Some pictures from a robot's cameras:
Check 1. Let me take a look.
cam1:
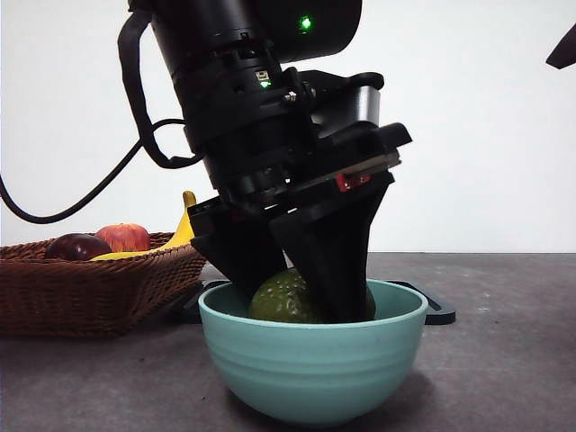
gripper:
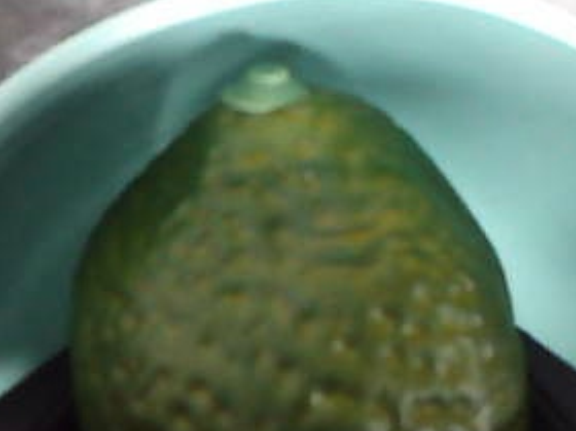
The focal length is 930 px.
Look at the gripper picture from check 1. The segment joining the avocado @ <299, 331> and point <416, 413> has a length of 0.014 meters.
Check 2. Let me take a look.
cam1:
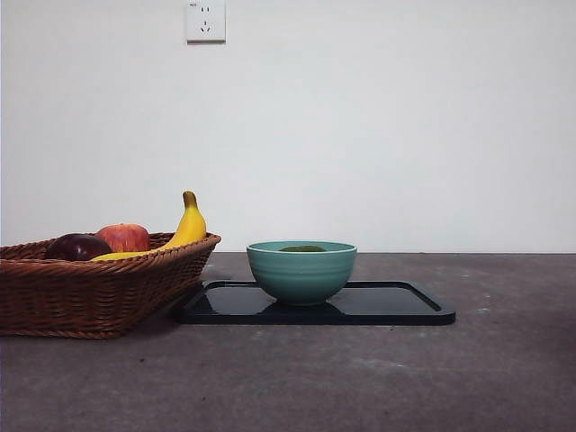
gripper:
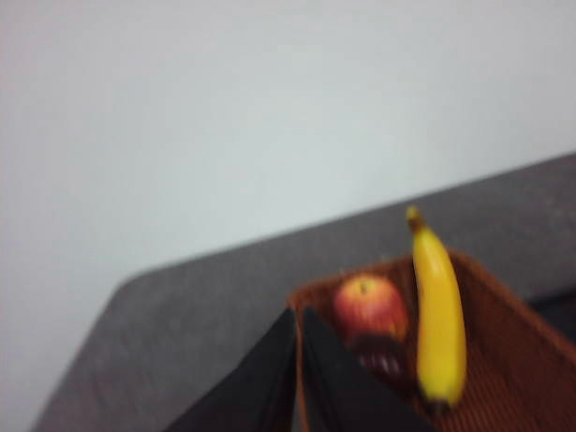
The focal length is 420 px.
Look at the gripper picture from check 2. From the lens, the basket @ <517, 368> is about 0.331 meters away.
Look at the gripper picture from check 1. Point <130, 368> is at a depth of 0.098 meters.
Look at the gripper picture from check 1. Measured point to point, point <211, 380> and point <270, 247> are 0.014 meters apart.
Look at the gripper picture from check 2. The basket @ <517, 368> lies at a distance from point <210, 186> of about 0.521 meters.
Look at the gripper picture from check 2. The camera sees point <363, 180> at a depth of 0.742 meters.
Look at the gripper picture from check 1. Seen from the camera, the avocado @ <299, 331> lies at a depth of 0.092 meters.
